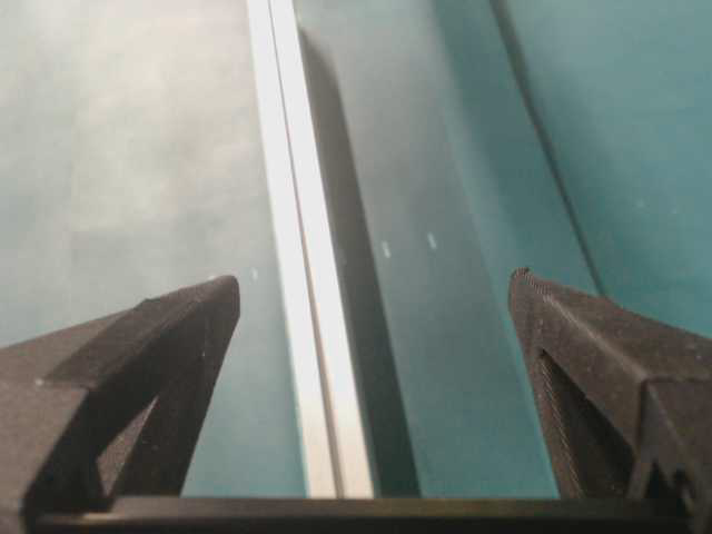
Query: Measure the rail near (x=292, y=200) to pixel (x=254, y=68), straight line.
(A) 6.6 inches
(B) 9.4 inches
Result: A
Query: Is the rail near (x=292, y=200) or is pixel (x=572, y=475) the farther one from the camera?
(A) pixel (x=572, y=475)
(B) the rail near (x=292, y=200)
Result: B
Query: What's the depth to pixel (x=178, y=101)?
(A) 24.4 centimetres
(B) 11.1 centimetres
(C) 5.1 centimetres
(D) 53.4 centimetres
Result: D
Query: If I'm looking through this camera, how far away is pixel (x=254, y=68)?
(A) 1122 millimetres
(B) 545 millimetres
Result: B
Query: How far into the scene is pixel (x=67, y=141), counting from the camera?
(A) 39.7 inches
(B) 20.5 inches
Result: B
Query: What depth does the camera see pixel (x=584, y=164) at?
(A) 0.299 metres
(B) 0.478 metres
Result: B
